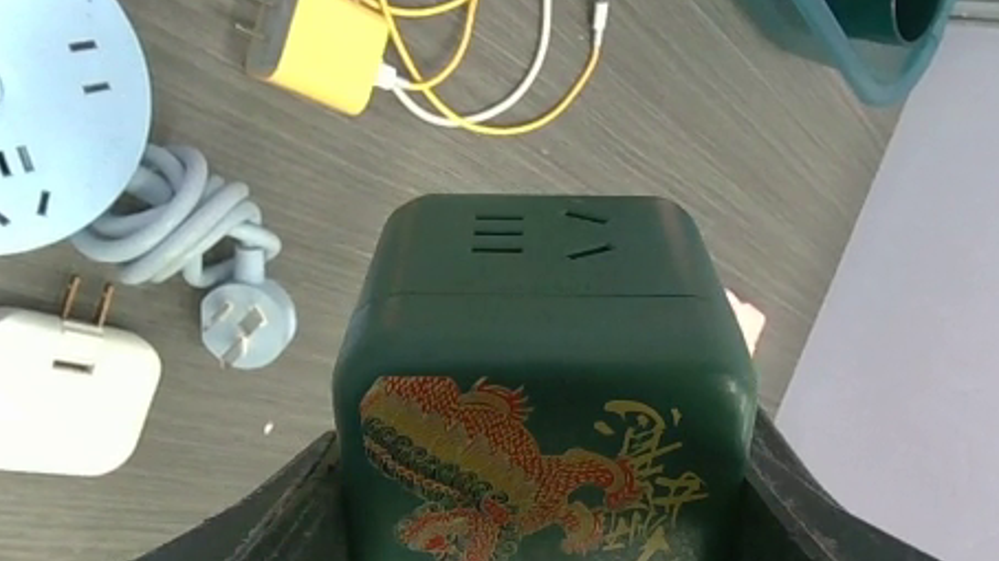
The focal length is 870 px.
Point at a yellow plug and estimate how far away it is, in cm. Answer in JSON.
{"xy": [317, 42], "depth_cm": 32.7}
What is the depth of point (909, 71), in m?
0.58
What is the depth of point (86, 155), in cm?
27.3
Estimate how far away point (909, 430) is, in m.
0.77
